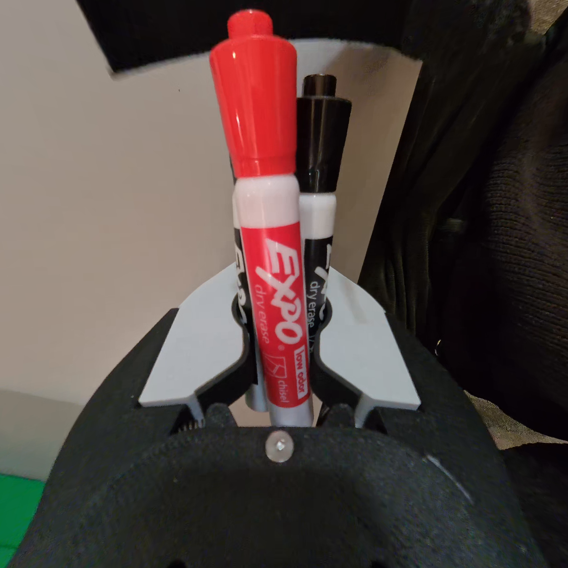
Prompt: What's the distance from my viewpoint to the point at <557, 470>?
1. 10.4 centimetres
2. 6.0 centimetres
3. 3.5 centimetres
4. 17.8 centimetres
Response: 4

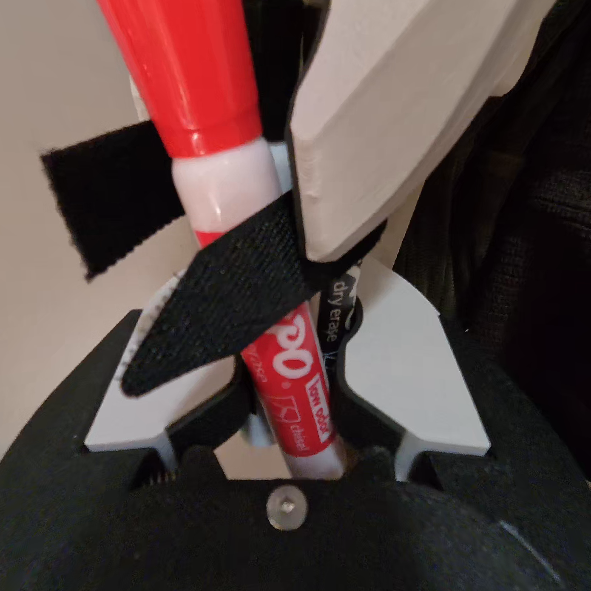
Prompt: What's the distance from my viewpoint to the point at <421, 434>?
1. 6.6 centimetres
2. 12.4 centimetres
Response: 1

